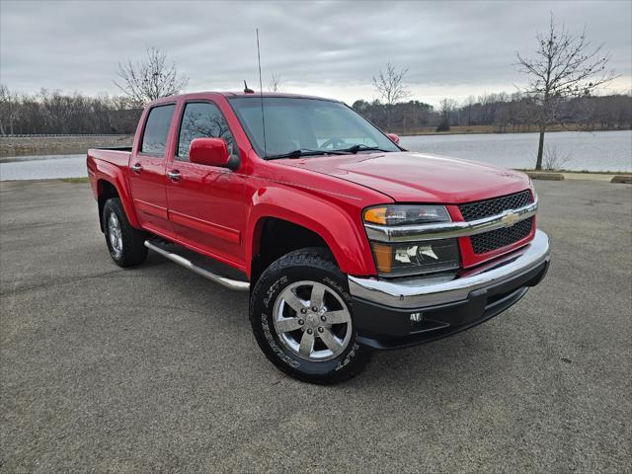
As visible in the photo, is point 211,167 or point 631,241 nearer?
point 211,167

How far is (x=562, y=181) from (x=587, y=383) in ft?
41.2

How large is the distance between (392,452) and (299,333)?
0.99 m

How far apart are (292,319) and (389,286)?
2.65ft

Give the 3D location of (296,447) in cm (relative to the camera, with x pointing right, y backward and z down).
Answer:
(-10, -220, 105)

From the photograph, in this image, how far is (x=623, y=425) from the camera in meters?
2.35

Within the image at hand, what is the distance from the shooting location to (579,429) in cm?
232

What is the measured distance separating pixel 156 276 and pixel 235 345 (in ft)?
6.62

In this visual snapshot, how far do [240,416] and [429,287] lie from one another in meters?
1.26

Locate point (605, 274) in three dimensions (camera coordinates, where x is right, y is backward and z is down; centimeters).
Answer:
(316, -479, 40)

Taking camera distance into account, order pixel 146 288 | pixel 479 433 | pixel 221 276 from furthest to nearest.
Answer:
1. pixel 146 288
2. pixel 221 276
3. pixel 479 433

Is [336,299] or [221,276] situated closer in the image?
[336,299]

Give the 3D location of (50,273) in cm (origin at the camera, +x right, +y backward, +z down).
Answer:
(-302, -500, 41)

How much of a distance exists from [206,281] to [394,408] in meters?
2.78

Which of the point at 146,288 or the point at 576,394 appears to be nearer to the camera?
the point at 576,394

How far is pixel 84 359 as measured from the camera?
3061 mm

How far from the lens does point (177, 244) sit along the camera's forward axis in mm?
4383

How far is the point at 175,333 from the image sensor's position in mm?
3482

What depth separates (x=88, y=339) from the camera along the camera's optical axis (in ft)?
11.1

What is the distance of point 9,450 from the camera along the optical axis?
7.15 feet

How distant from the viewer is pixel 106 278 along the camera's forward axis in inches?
189

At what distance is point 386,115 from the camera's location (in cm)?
2122

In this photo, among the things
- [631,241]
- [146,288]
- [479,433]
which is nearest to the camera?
[479,433]
